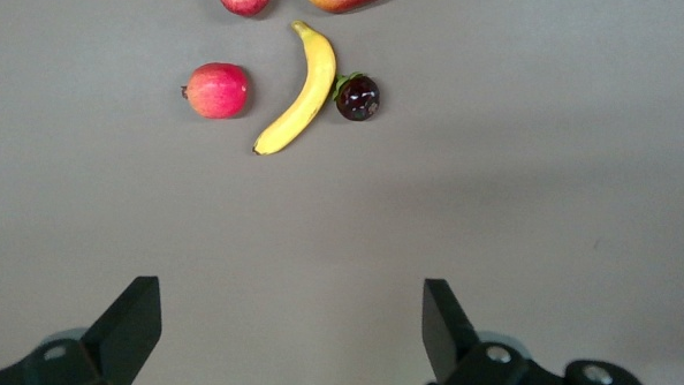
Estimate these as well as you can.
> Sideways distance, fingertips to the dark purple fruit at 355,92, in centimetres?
It comes to 5.6 cm to the right.
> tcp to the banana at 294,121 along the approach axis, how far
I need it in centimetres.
The banana at 294,121 is 44.5 cm ahead.
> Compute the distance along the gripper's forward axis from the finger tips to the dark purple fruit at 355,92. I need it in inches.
Around 16.8 in forward.
